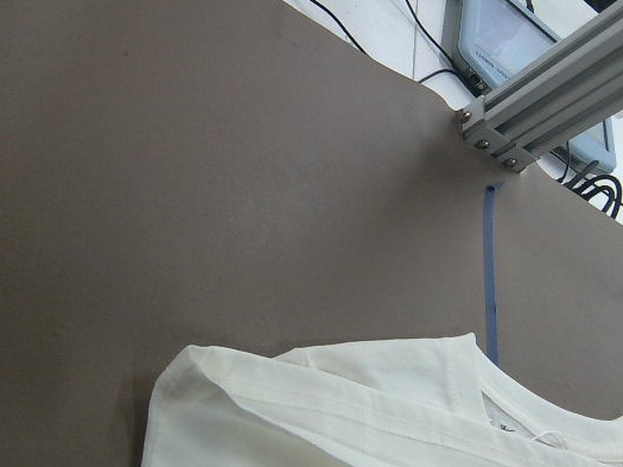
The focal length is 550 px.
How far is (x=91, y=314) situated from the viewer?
0.230 meters

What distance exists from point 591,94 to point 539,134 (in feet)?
0.155

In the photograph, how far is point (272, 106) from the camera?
33.9cm

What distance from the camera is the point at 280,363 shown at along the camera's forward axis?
268mm

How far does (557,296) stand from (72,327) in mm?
355

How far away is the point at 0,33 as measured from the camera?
0.842ft

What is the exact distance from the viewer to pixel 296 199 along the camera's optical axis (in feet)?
1.047

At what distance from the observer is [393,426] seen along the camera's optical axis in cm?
29.3

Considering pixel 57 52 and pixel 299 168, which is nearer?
pixel 57 52

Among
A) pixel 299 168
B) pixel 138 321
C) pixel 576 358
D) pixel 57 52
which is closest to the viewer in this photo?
pixel 138 321

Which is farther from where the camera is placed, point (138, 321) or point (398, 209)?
point (398, 209)

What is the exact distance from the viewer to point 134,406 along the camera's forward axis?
0.740 ft

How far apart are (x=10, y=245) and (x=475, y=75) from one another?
0.623 metres

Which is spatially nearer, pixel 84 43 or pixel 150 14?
pixel 84 43

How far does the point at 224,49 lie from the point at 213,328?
17.5 centimetres

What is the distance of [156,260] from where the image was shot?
0.255 meters

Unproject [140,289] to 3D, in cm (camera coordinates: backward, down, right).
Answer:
(-24.6, 2.5, -7.7)

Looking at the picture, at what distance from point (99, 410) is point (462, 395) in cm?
20.9

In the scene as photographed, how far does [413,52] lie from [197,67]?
41.2 cm

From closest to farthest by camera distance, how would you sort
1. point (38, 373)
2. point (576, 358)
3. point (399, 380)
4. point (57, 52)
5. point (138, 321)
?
1. point (38, 373)
2. point (138, 321)
3. point (57, 52)
4. point (399, 380)
5. point (576, 358)

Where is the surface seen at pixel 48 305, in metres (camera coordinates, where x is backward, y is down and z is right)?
(-0.222, 0.029, -0.107)

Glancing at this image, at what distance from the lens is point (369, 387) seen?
0.965ft

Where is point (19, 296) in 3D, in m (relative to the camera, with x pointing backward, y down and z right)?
(-0.217, 0.025, -0.116)
